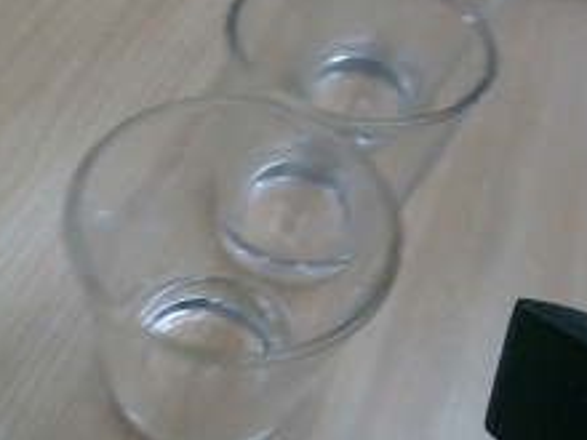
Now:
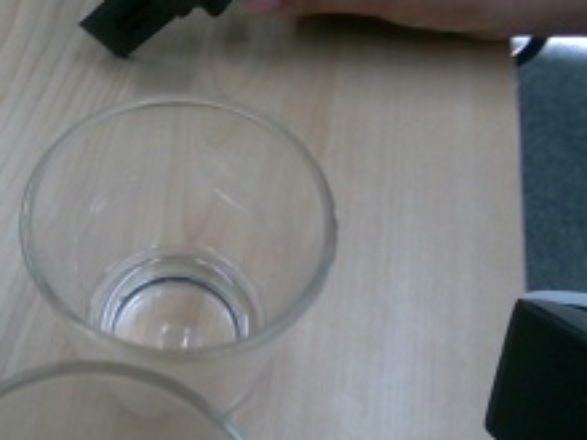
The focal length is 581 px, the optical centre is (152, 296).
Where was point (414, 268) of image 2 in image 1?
[556, 101]
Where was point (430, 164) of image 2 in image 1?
[580, 41]
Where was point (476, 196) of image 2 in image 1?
out of view
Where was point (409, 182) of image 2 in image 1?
[559, 49]
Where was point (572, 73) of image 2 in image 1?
out of view
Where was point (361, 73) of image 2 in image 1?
out of view
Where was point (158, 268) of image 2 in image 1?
[350, 54]
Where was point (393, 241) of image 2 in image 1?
[540, 82]
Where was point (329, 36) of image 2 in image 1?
out of view
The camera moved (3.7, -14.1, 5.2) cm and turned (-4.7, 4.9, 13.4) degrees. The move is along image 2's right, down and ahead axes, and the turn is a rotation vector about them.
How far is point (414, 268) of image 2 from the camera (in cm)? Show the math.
In image 1: (556, 101)
Lens distortion: small
Corrected for the turn = (556, 101) rotated by (4.7, -4.9, -13.4) degrees = (440, -25)
Parallax in y = -25 - 268 = -293 px
Pixels from centre = -25 - 296 = -321 px
Depth = (focal length · move down - pixels from centre · move ahead) / parallax = (581 · (-14.1) - (-321) · 5.2) / (-293) = (-8192.1 - (-1669.2)) / (-293) = -6522.9 / (-293) = 22.3 cm
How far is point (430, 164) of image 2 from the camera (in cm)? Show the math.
In image 1: (580, 41)
Lens distortion: small
Corrected for the turn = (580, 41) rotated by (4.7, -4.9, -13.4) degrees = (452, -90)
Parallax in y = -90 - 164 = -254 px
Pixels from centre = -90 - 296 = -386 px
Depth = (focal length · move down - pixels from centre · move ahead) / parallax = (581 · (-14.1) - (-386) · 5.2) / (-254) = (-8192.1 - (-2007.2)) / (-254) = -6184.9 / (-254) = 24.3 cm
